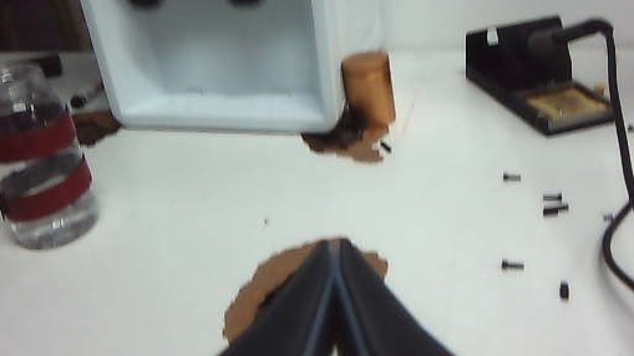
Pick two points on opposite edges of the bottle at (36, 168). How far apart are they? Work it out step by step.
Real size ≈ 13.6 cm
Endpoints: (3, 67), (62, 244)
Size in the image = √((62 − 3)² + (244 − 67)²) = 187 px
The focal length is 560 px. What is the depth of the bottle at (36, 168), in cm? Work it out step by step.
Distance from the camera = focal length × real size / size in the image = 560 × 13.6 / 187 = 40.7 cm
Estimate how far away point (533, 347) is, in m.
0.316
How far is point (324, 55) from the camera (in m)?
0.514
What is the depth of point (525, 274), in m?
0.362
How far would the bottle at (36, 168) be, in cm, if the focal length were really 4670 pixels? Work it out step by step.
Distance from the camera = focal length × real size / size in the image = 4670 × 13.6 / 187 = 339.6 cm
